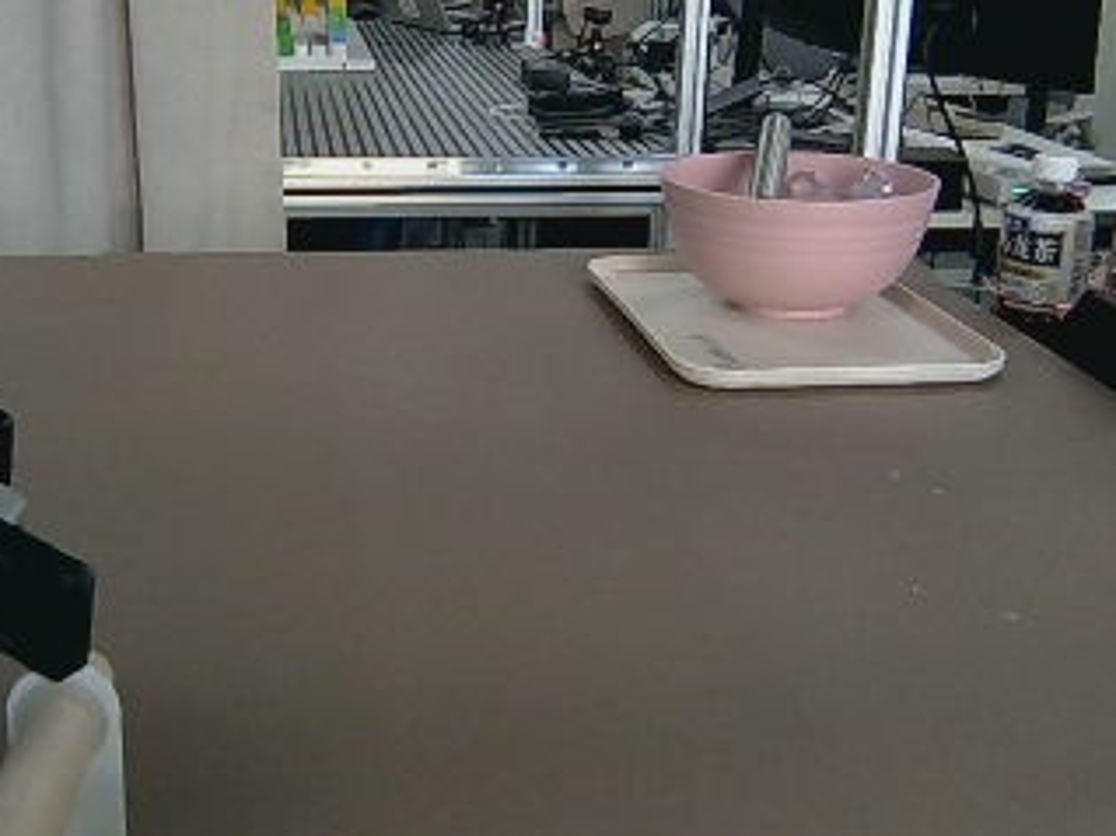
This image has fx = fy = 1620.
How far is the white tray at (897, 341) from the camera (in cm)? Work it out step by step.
Actual size ≈ 25.3 cm
Edge pixels: (625, 311), (1003, 361)
Size in pixels = √((1003 - 625)² + (361 - 311)²) = 381 px
Depth = focal length × actual size / size in pixels = 1620 × 25.3 / 381 = 107.6 cm
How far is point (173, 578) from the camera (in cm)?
74.4
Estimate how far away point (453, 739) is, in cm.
61.0
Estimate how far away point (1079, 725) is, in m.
0.624
